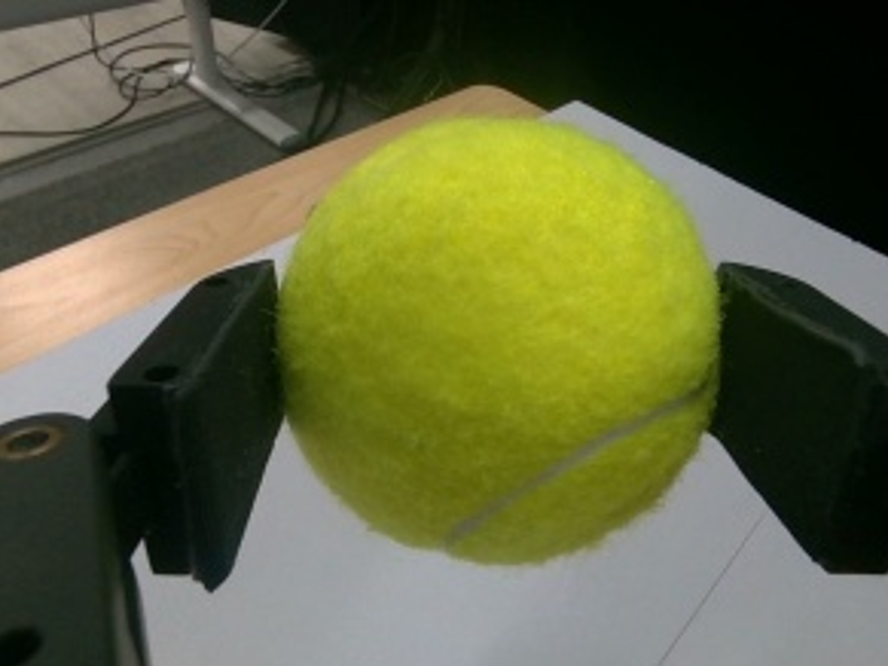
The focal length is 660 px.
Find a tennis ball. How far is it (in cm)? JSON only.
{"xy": [498, 334], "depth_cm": 8.7}
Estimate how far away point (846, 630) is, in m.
0.272
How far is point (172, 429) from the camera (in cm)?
7.5
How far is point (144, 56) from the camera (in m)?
2.010
